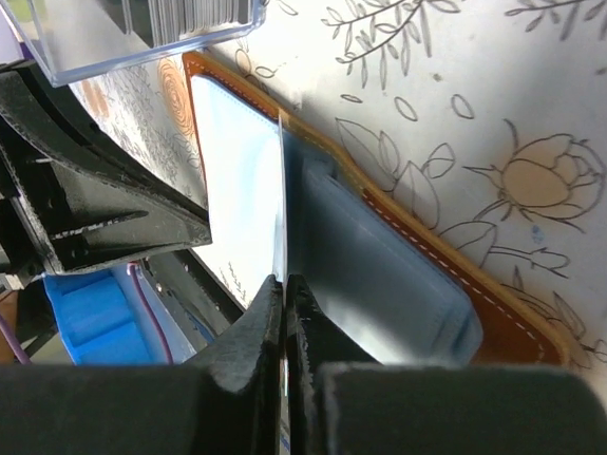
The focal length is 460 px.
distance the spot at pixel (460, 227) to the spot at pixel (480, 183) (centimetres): 1.3
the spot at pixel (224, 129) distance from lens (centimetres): 17.8
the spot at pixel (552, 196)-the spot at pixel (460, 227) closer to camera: spot at pixel (552, 196)
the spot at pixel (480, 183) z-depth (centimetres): 9.8
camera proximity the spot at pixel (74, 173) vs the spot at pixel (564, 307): spot at pixel (564, 307)
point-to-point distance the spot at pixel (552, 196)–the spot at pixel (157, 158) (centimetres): 25.5
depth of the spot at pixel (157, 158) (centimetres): 29.5
